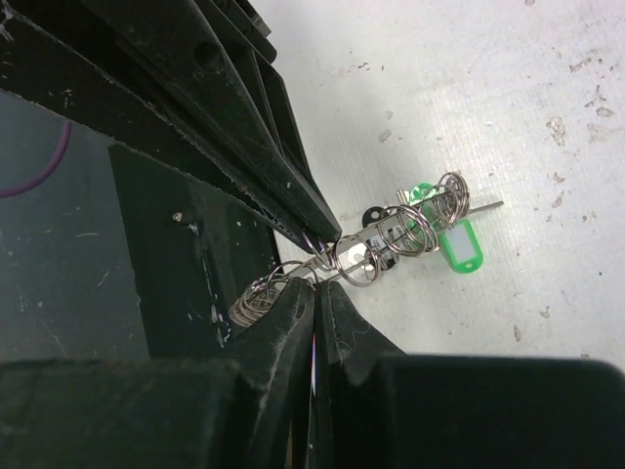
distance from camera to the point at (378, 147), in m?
0.33m

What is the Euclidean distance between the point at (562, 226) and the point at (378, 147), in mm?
145mm

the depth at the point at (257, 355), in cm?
8cm

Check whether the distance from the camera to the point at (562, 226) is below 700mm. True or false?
True

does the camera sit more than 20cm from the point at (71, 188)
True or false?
True

